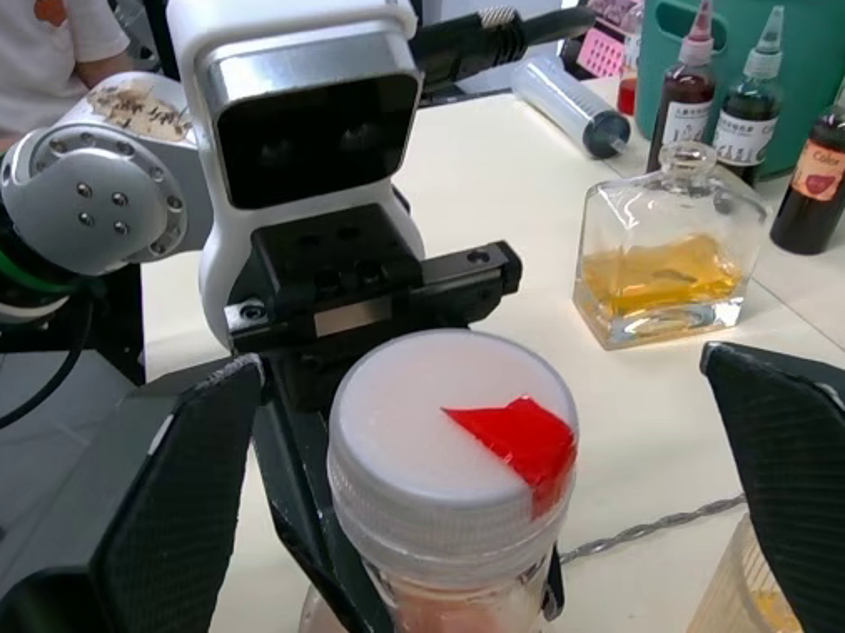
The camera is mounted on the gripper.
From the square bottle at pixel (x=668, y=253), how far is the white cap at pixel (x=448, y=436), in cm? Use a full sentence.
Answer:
In the real scene, the square bottle at pixel (x=668, y=253) and the white cap at pixel (x=448, y=436) are separated by 32 cm, point to point.
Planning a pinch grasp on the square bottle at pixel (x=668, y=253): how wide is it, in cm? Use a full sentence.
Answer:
The square bottle at pixel (x=668, y=253) has a width of 12 cm.
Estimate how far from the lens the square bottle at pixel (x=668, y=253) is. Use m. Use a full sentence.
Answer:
The square bottle at pixel (x=668, y=253) has a depth from the camera of 0.38 m.
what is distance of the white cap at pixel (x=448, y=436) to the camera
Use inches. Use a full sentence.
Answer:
In this image, the depth of the white cap at pixel (x=448, y=436) is roughly 4 in.
